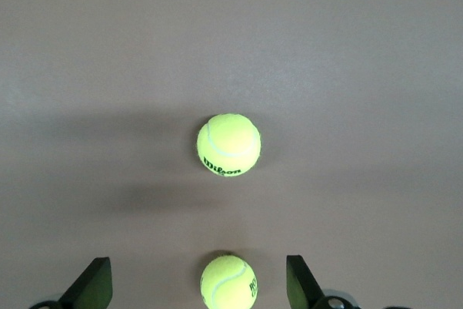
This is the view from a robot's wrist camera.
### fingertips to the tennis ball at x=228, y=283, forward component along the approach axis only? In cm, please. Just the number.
15.4

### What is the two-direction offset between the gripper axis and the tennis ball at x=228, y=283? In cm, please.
2.3 right / 10.3 down

